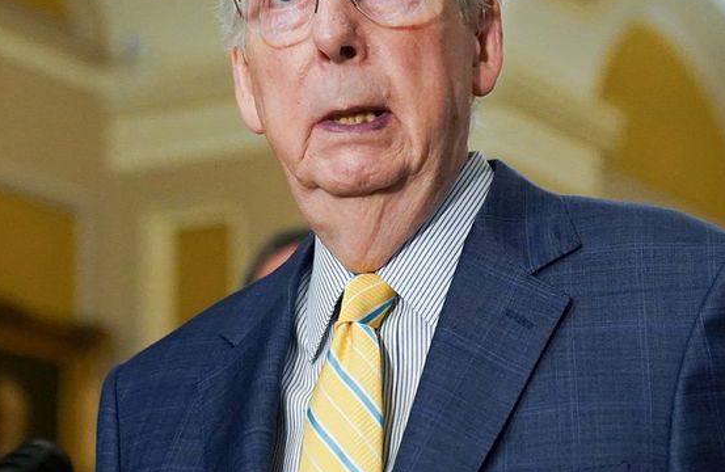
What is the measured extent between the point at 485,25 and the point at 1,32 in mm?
5543

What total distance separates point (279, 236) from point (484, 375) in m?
2.66

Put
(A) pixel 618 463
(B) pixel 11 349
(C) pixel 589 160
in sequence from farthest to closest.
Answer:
(C) pixel 589 160, (B) pixel 11 349, (A) pixel 618 463

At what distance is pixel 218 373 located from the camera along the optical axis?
2.18 m

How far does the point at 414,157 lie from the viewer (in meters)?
2.05

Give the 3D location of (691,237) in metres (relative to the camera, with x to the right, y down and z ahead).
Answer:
(0.32, 0.00, 1.95)

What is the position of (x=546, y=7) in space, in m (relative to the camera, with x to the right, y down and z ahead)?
(0.79, -0.98, 8.50)

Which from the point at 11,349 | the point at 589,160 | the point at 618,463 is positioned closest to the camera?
the point at 618,463

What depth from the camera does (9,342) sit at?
7400mm

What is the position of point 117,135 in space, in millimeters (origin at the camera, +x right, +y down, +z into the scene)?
(-1007, -412, 8163)

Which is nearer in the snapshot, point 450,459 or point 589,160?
point 450,459

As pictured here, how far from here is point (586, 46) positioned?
883cm

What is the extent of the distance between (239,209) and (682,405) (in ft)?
20.3

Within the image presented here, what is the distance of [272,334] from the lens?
215cm

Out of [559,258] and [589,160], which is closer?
[559,258]

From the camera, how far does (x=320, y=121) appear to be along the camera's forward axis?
2069 mm

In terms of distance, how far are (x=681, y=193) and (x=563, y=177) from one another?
250 cm

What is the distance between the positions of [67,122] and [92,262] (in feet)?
1.88

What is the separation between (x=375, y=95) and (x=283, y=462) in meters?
0.39

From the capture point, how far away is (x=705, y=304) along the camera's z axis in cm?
188

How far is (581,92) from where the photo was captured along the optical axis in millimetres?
8775

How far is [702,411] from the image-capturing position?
1838mm

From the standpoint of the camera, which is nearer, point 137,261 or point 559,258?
point 559,258
